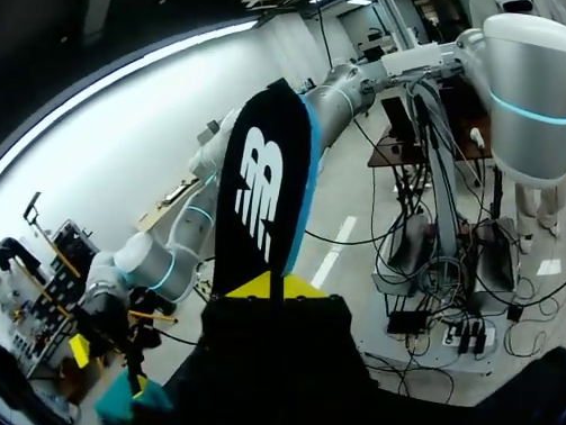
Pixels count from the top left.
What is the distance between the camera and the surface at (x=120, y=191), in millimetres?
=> about 2432 millimetres
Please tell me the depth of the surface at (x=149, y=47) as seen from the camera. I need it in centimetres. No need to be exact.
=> about 212 centimetres
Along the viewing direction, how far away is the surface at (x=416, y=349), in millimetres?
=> about 867 millimetres
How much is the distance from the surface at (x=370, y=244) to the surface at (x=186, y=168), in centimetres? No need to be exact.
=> about 257 centimetres
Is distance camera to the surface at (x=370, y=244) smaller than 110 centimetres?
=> no
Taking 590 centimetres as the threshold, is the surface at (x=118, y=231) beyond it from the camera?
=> no
